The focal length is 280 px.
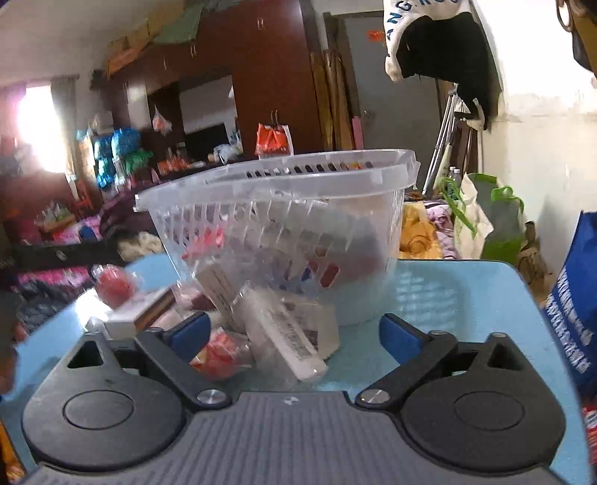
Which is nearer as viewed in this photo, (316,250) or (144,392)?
(144,392)

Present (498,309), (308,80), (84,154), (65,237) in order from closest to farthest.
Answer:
(498,309)
(65,237)
(308,80)
(84,154)

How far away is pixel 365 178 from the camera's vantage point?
15.6cm

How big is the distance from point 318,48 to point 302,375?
2.859 metres

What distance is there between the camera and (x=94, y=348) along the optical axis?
0.222ft

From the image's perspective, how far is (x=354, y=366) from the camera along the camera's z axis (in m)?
0.183

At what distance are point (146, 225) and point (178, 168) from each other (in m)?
2.012

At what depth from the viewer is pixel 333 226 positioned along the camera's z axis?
0.186m

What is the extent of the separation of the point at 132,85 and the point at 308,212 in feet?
12.263

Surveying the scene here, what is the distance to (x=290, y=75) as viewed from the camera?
2102 mm

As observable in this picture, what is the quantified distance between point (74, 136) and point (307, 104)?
3.091 m

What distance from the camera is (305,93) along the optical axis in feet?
7.014

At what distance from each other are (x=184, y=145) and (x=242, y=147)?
104.0 centimetres

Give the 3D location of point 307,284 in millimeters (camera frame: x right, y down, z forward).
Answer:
(9, 28, 220)

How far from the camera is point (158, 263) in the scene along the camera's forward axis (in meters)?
0.435

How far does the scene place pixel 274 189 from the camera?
0.182 meters

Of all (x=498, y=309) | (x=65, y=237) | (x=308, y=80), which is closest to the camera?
(x=498, y=309)

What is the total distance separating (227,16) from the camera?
195.7 centimetres

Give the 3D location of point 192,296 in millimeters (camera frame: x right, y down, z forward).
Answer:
(-81, 37, 206)

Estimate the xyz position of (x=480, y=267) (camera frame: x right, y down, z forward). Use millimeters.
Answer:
(212, 21, 268)

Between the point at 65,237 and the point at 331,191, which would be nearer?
the point at 331,191

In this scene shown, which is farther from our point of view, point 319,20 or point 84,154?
point 84,154

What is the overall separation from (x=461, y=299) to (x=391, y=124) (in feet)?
8.296
